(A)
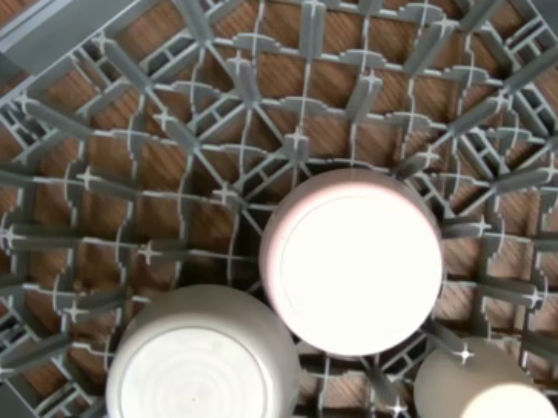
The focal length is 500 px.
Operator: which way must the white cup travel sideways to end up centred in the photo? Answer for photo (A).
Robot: left
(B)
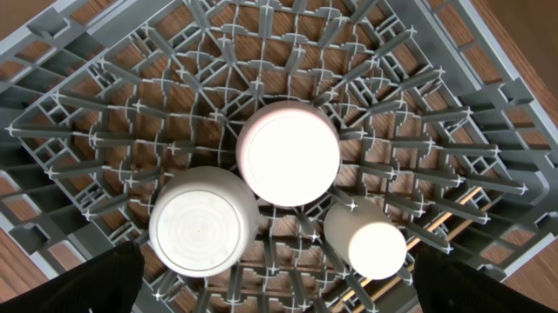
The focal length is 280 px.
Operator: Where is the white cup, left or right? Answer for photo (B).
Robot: right
